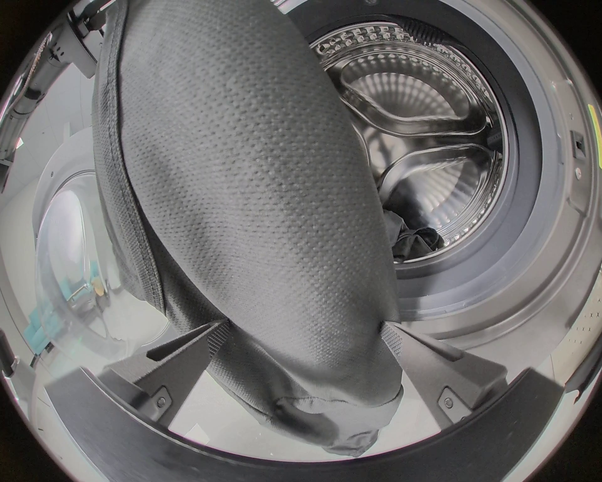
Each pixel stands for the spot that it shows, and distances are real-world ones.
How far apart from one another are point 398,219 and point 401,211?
8.8 centimetres

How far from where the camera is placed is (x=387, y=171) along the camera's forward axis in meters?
0.316

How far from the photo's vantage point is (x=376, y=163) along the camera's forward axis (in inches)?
12.71

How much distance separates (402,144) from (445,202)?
0.581 feet

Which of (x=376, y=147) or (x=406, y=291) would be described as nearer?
(x=406, y=291)

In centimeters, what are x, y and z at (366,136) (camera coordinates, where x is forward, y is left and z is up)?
(30.4, -14.1, 23.0)

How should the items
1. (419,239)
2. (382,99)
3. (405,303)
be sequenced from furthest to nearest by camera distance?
1. (382,99)
2. (419,239)
3. (405,303)

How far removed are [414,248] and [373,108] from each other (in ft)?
0.999

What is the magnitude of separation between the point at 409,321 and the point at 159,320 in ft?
1.109

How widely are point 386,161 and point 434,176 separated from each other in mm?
118

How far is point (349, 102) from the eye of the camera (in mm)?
292

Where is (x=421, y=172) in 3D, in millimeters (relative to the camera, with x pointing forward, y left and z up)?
(294, -265, 152)

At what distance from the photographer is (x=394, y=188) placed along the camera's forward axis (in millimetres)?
336

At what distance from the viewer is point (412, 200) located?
34.1 cm

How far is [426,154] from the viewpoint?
264 mm

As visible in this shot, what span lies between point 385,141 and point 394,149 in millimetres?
26

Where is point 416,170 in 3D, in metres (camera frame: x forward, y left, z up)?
(0.295, -0.252, 0.156)

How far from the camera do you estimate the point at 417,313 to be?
0.133m

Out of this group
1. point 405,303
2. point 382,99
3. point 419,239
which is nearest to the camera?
point 405,303

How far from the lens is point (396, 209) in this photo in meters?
0.369

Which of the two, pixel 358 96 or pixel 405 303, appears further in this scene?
pixel 358 96

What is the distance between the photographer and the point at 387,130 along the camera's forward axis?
275mm

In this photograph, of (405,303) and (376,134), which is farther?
(376,134)
